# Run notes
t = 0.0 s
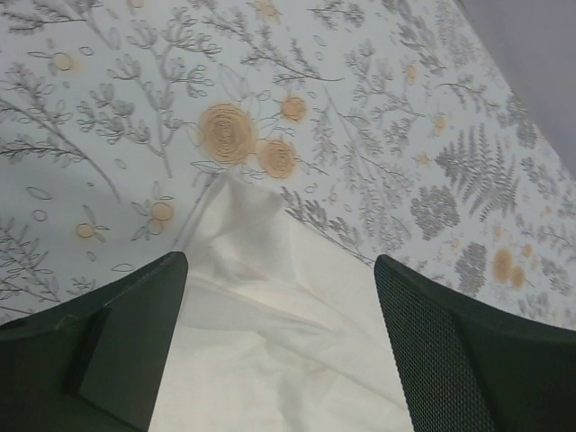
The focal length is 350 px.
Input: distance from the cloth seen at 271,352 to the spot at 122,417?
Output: 0.172 m
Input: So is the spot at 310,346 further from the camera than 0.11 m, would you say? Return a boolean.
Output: True
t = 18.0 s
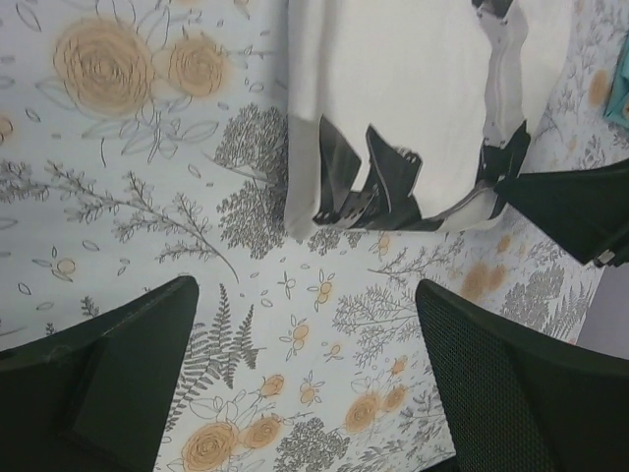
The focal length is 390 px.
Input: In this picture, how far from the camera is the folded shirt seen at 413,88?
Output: 0.217 m
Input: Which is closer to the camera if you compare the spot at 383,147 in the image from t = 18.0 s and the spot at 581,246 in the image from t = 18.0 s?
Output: The spot at 383,147 in the image from t = 18.0 s
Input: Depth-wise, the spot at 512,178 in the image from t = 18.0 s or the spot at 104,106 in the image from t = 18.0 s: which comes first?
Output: The spot at 104,106 in the image from t = 18.0 s
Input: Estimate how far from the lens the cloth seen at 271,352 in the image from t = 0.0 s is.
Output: 0.255 m
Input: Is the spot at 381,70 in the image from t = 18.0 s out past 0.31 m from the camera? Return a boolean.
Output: False
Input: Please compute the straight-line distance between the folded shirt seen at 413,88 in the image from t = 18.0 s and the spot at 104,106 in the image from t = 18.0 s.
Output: 0.160 m
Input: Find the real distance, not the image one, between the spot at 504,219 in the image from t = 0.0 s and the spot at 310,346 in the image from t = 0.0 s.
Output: 0.286 m
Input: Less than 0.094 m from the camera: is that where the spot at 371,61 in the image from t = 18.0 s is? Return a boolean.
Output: False
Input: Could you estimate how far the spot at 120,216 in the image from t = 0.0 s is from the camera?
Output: 0.201 m
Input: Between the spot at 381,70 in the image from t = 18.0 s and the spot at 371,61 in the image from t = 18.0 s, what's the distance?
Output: 0.008 m
